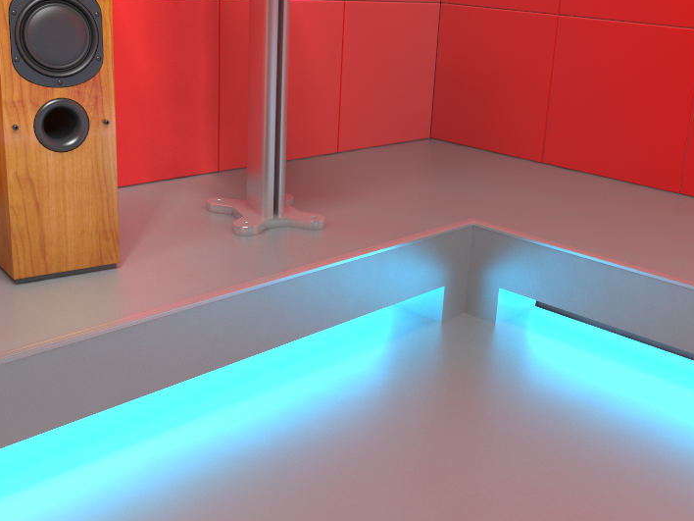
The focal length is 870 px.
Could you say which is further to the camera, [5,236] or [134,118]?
[134,118]

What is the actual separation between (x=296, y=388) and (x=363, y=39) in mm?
1442

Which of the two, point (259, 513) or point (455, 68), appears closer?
point (259, 513)

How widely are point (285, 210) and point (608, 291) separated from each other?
803 mm

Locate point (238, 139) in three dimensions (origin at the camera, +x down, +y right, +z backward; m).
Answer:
(-0.36, -0.32, -2.62)

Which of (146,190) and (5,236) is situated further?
(146,190)

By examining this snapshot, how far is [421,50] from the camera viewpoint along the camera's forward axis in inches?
123

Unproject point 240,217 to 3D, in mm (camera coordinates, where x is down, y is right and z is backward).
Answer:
(-105, -256, -2121)

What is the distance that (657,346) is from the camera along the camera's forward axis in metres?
2.15

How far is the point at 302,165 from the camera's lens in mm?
2742

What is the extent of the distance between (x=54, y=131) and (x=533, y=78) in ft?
5.72

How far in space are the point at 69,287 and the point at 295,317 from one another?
0.45 m

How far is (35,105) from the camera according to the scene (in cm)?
159

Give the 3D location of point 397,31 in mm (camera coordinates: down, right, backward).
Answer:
(-795, 175, -2996)

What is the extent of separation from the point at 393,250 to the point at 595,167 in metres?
1.11

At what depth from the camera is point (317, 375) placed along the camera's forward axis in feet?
6.32

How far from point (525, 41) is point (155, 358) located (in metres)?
1.86

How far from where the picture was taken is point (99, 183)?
171 centimetres

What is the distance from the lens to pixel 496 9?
2963 millimetres

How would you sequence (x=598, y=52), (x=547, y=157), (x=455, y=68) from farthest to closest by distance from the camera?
(x=455, y=68) → (x=547, y=157) → (x=598, y=52)

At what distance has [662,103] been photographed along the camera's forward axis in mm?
2615

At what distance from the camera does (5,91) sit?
1556 mm

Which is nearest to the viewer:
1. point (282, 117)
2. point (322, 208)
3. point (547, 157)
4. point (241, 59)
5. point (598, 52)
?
point (282, 117)
